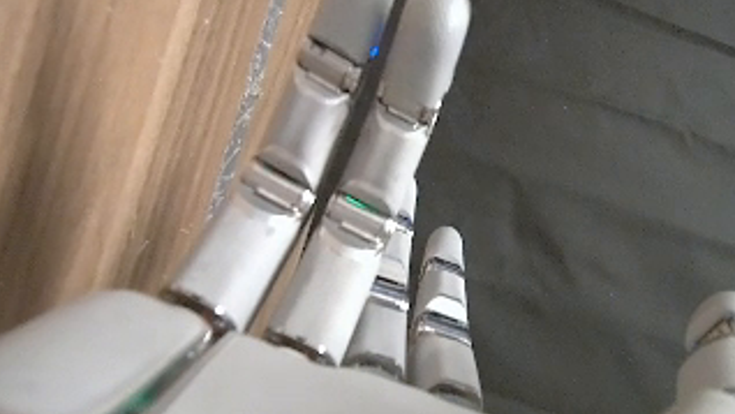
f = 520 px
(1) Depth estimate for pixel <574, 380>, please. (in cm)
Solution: It's 48 centimeters away.
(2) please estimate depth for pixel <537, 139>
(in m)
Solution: Maybe 0.50 meters.
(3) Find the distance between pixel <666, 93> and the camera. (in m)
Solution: 0.48 meters or so.
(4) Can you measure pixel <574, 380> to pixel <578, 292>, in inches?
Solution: It's about 3 inches.
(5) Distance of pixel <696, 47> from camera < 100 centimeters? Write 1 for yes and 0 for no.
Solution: 1
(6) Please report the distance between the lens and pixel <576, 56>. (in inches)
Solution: Depth: 20 inches.
